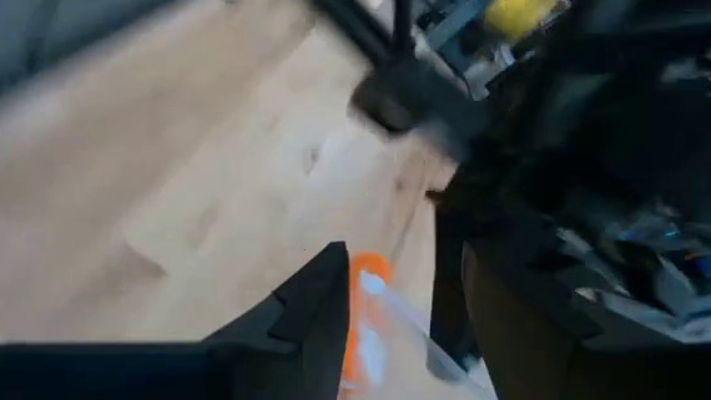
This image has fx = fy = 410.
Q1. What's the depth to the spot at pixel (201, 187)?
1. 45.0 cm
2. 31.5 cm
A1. 2

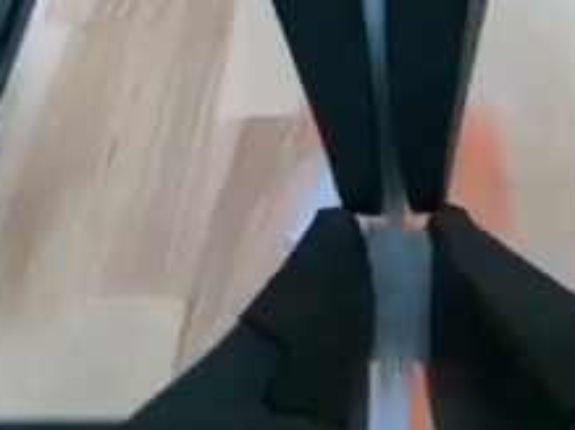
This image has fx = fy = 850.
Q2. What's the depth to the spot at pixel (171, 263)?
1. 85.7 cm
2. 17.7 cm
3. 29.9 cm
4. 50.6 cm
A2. 3

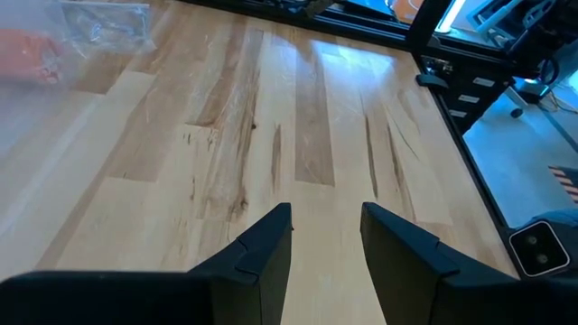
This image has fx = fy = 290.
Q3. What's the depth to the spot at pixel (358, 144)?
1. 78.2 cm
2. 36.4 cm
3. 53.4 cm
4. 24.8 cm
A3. 2

